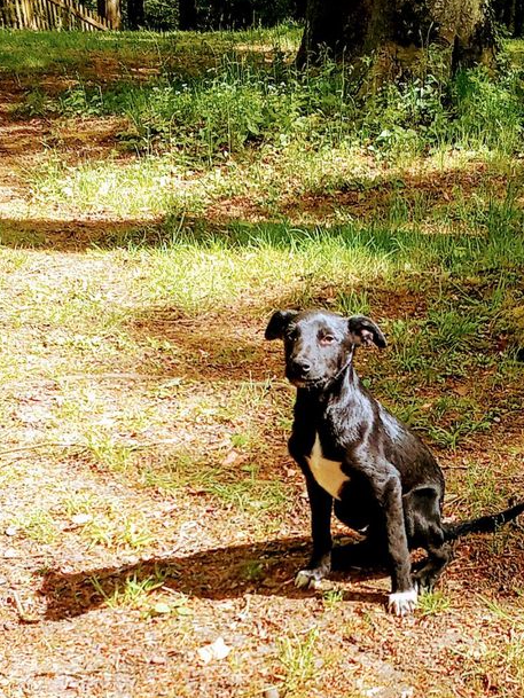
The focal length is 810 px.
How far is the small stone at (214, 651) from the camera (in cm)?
263.3
